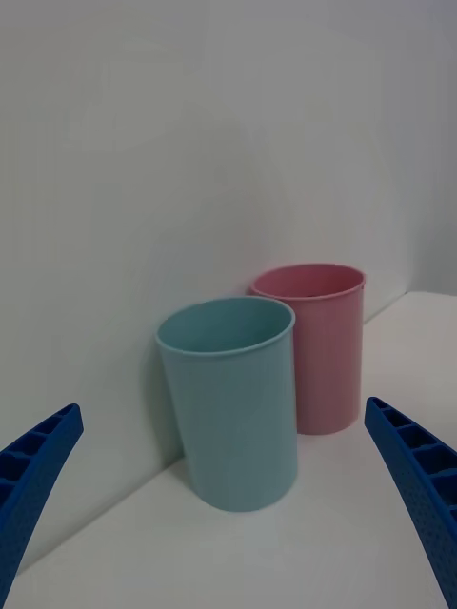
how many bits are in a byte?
eight bits
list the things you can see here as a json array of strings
["light blue bin", "pink bin", "white wall", "white surface", "left blue gripper finger", "right blue gripper finger"]
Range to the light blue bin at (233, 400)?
That's 15.6 in.
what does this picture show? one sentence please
two empty-looking round bins, one light blue and one pink, stand on a white surface by a wall, with blue gripper fingers at the left and right edges.
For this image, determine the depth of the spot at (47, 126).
It's 14.5 in away.
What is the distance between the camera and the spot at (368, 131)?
It's 28.8 in away.
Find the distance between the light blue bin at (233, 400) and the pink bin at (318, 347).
roughly 6.5 in
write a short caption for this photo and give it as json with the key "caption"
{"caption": "a light blue bin and a pink bin side by side against a white wall"}
